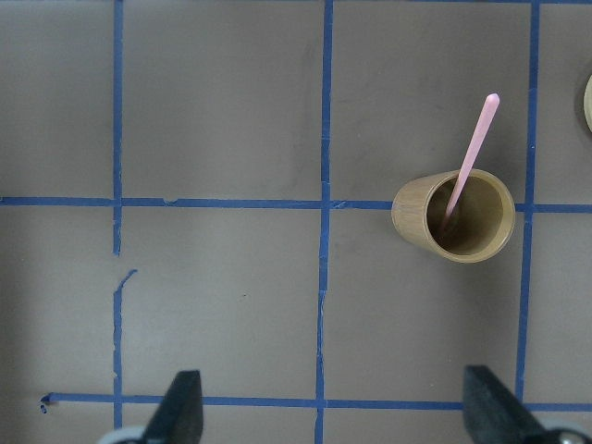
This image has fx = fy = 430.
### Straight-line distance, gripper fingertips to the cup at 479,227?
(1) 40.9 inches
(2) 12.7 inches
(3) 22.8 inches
(2)

